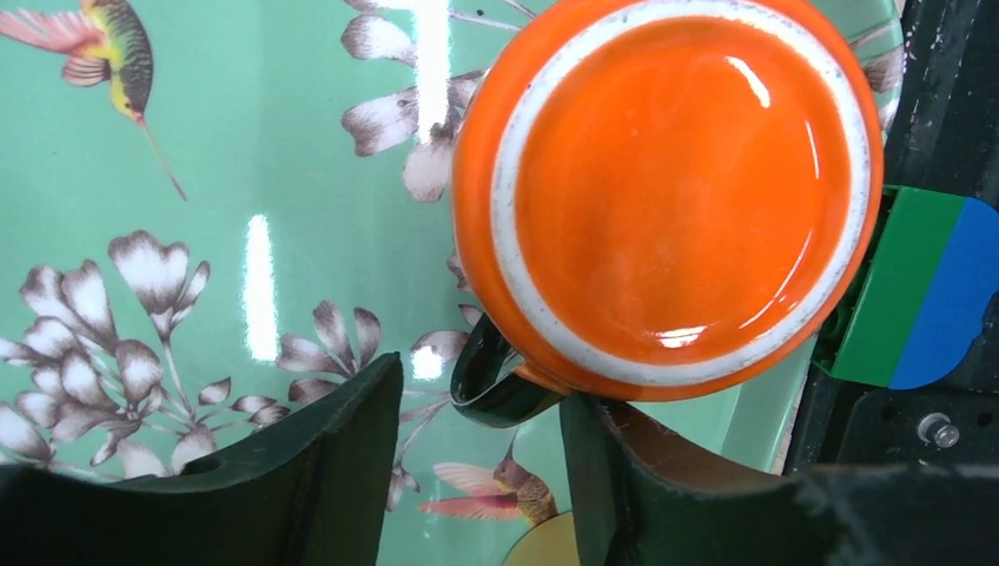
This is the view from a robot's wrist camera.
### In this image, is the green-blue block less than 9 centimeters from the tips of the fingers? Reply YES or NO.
NO

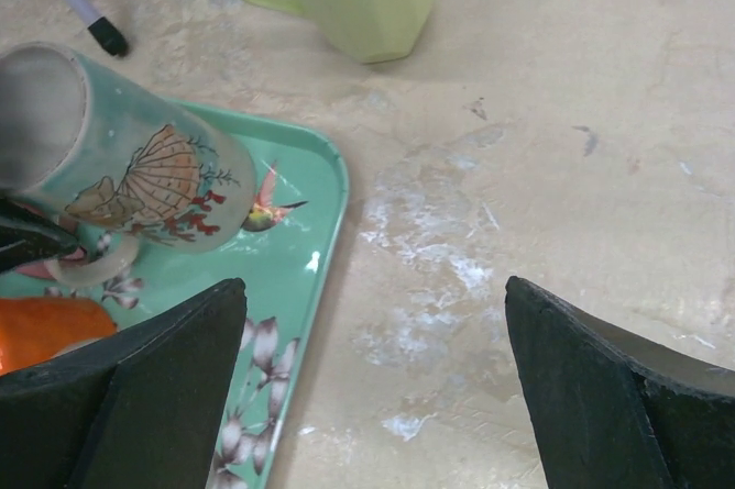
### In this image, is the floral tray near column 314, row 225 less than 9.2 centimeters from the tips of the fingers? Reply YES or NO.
NO

